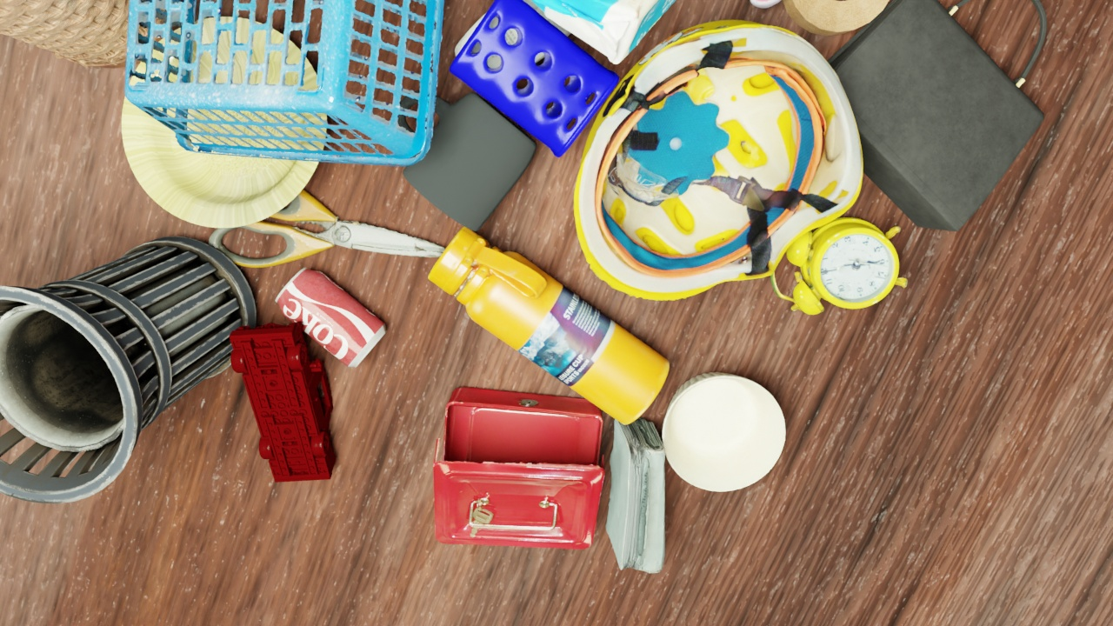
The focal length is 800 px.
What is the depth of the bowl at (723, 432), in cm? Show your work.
Edges: (661, 432), (785, 432)
Actual size parallel to the image plane: about 12.0 cm
Size in pixels = 785 - 661 = 124 px
Depth = focal length * actual size / size in pixels = 800 * 12.0 / 124 = 77.4 cm
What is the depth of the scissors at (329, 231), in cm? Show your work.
Edges: (224, 253), (430, 242)
Actual size parallel to the image plane: about 19.5 cm
Size in pixels = sqrt((430 - 224)^2 + (253 - 242)^2) = 206 px
Depth = focal length * actual size / size in pixels = 800 * 19.5 / 206 = 75.7 cm
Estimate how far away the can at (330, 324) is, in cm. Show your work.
Edges: (287, 281), (371, 350)
Actual size parallel to the image plane: about 10.3 cm
Size in pixels = sqrt((371 - 287)^2 + (350 - 281)^2) = 109 px
Depth = focal length * actual size / size in pixels = 800 * 10.3 / 109 = 75.6 cm
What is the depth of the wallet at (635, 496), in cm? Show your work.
Edges: (640, 418), (637, 570)
Actual size parallel to the image plane: about 14.8 cm
Size in pixels = sqrt((640 - 637)^2 + (570 - 418)^2) = 152 px
Depth = focal length * actual size / size in pixels = 800 * 14.8 / 152 = 77.9 cm
